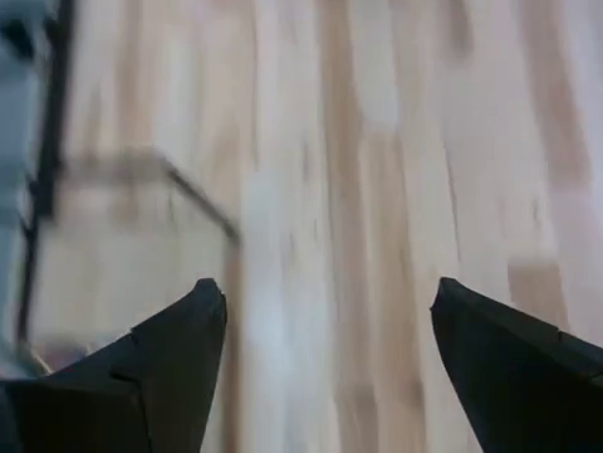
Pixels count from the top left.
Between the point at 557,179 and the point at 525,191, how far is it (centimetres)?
3.4 centimetres
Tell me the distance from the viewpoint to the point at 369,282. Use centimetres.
41.3 centimetres
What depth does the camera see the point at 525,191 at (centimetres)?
41.8 centimetres
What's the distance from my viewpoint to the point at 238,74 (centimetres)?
49.7 centimetres
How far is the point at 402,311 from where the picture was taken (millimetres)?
402 millimetres
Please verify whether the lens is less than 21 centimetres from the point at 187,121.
no
